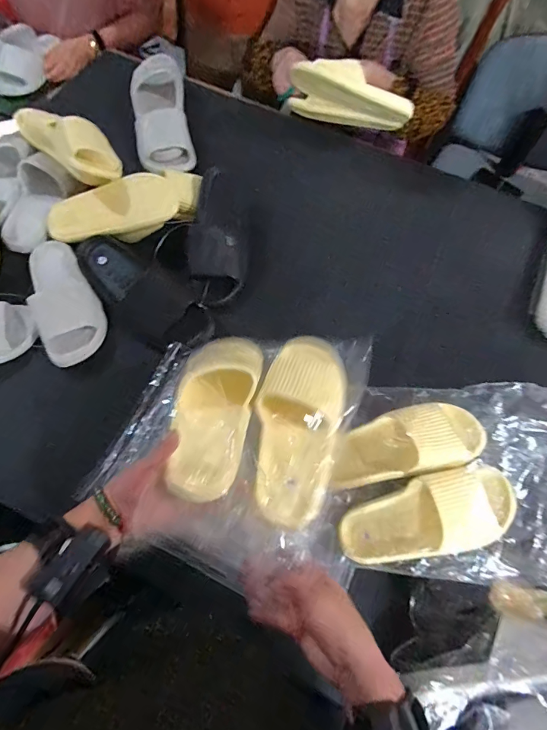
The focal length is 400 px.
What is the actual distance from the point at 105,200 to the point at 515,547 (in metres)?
0.868

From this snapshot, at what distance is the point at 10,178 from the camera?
0.789 metres

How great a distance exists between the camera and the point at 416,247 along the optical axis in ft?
2.852

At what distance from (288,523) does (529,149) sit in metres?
1.466

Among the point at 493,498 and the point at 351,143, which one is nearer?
the point at 493,498

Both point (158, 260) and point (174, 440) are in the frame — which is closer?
point (174, 440)

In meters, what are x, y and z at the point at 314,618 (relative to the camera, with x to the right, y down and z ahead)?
(0.038, 0.237, 0.369)

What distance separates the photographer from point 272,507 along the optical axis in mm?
455

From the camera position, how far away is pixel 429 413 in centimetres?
58.4

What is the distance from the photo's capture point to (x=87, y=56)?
112.0cm

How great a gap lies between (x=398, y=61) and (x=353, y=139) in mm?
206

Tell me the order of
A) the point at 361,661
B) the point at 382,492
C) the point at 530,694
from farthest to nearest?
the point at 382,492 → the point at 530,694 → the point at 361,661

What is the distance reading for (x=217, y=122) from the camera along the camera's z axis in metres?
0.925

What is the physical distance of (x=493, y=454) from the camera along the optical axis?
1.861 ft

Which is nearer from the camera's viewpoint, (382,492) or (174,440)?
(174,440)

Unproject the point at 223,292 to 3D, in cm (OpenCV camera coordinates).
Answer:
(-9.4, -13.5, 74.0)

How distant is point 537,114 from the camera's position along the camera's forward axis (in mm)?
1234

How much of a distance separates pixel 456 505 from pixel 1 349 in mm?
757

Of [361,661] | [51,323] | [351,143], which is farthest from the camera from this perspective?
[351,143]

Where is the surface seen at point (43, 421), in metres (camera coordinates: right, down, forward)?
(-0.396, 0.098, 0.681)

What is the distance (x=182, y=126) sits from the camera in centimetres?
86.5

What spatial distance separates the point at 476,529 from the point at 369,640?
24.6 cm

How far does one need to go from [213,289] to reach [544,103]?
1251 millimetres
